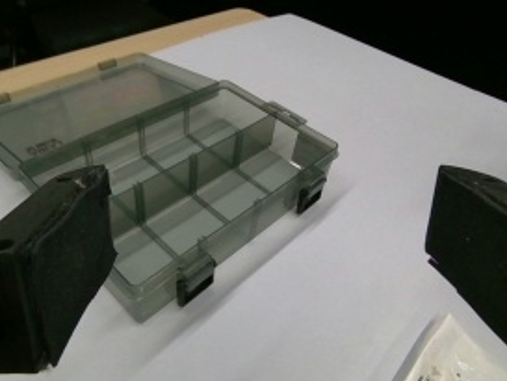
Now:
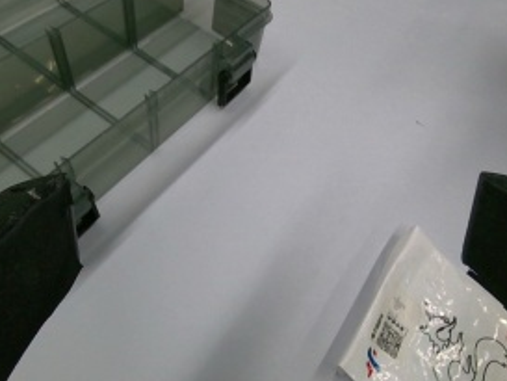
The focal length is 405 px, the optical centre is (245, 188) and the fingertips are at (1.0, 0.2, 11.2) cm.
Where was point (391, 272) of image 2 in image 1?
[428, 345]
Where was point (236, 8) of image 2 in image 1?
[312, 146]
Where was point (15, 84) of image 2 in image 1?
[163, 187]
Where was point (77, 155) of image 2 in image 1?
[211, 235]
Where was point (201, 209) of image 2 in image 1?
[283, 285]
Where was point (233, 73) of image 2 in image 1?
[310, 191]
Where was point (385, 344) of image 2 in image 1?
out of view
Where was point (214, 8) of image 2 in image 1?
[295, 145]
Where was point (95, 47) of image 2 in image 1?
[208, 166]
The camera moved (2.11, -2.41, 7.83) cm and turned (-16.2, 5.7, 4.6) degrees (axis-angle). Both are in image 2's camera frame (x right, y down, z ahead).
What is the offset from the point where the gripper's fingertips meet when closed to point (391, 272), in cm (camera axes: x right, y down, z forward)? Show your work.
In image 1: (428, 345)
Lens distortion: small
Corrected for the turn = (428, 345) rotated by (16.2, -5.7, -4.6) degrees = (379, 208)
Parallax in y = 208 − 272 = -64 px
Pixels from centre = 208 − 188 = 20 px
Depth = (focal length × move down − pixels from centre × move ahead) / parallax = (405 × (-2.41) − 20 × 7.83) / (-64) = (-976.05 − 156.6) / (-64) = -1132.65 / (-64) = 17.7 cm
Right of the camera = (x − centre x) × depth / focal length = (391 − 245) × 17.7 / 405 = 6.4 cm
Down from the camera = (y − centre y) × depth / focal length = (272 − 188) × 17.7 / 405 = 3.7 cm
Offset = (right, down, depth) − fingertips = (6.4, 3.7, 17.7) − (1.0, 0.2, 11.2) = (5.4, 3.5, 6.5) cm
Between the fingers? no
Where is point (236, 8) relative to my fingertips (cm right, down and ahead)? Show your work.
In image 1: (312, 146)
Lens distortion: small
Corrected for the turn = (312, 146) rotated by (16.2, -5.7, -4.6) degrees = (266, 21)
Parallax in x = 266 − 236 = 30 px
Pixels from centre = 266 − 245 = 21 px
Depth = (focal length × move right − pixels from centre × move ahead) / parallax = (405 × 2.11 − 21 × 7.83) / 30 = (854.55 − 164.43) / 30 = 690.12 / 30 = 23.0 cm
Right of the camera = (x − centre x) × depth / focal length = (236 − 245) × 23.0 / 405 = -0.5 cm
Down from the camera = (y − centre y) × depth / focal length = (8 − 188) × 23.0 / 405 = -10.2 cm
Offset = (right, down, depth) − fingertips = (-0.5, -10.2, 23.0) − (1.0, 0.2, 11.2) = (-1.5, -10.4, 11.8) cm
Between the fingers? no
